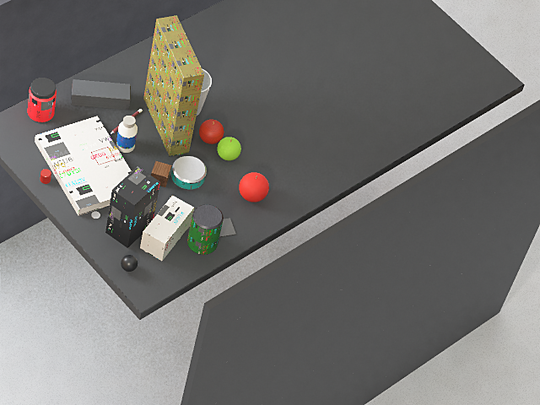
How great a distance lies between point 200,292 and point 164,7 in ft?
2.84

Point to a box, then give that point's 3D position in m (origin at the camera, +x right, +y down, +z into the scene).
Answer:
(173, 85), at (-0.233, -0.282, 4.375)

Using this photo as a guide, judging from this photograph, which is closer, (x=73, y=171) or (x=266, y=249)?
(x=73, y=171)

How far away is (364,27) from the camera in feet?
16.10

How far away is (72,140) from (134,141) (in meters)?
0.15

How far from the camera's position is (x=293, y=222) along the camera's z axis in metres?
4.46

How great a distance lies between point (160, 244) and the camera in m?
4.28

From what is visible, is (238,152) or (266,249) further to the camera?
(266,249)

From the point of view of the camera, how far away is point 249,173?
14.622 ft

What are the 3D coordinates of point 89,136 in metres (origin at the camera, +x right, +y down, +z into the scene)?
(-0.449, -0.164, 4.488)

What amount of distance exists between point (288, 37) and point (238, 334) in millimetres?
1032

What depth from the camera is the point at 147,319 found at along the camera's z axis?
5.24 metres

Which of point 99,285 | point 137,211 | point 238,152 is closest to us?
point 137,211

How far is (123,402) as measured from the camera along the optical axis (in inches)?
198.95

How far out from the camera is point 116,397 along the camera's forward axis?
16.599 feet

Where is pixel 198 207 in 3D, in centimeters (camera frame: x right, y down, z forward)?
(-16.9, 1.1, 429.9)

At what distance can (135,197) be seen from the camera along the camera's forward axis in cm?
421.0

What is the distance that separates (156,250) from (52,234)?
1.13 metres
